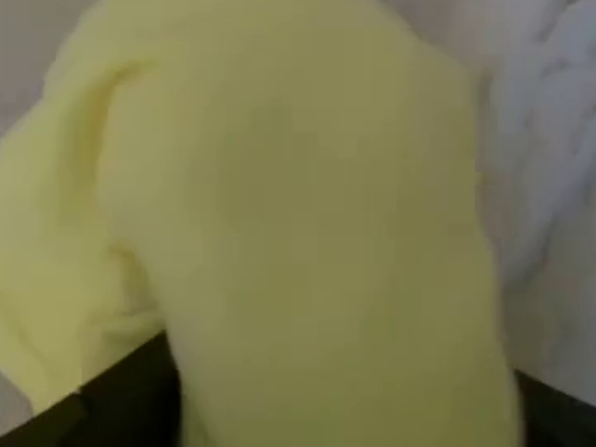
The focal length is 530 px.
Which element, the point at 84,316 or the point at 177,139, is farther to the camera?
the point at 84,316

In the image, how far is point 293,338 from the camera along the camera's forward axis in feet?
0.231

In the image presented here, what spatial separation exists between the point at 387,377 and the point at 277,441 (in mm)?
17

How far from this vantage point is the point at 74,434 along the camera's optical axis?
0.059m

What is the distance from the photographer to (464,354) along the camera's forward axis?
0.242ft

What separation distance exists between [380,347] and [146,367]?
3.6 cm

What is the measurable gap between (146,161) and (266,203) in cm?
1.8

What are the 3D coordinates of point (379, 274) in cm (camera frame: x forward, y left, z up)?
(7.4, -1.1, -0.7)

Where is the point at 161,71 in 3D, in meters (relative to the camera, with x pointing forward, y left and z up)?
(0.075, 0.020, 0.022)

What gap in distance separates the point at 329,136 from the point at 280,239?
0.67 inches

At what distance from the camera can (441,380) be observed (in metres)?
0.072

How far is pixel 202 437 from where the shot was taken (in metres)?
0.075

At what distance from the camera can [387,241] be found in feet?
0.248

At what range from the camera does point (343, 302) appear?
0.072m

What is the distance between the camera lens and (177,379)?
0.286 ft

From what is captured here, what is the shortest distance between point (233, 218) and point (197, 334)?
0.055 feet

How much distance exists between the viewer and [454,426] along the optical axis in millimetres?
72

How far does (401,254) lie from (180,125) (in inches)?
1.40

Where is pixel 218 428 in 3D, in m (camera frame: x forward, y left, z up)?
(0.072, 0.011, -0.029)

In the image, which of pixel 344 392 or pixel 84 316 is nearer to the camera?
pixel 344 392
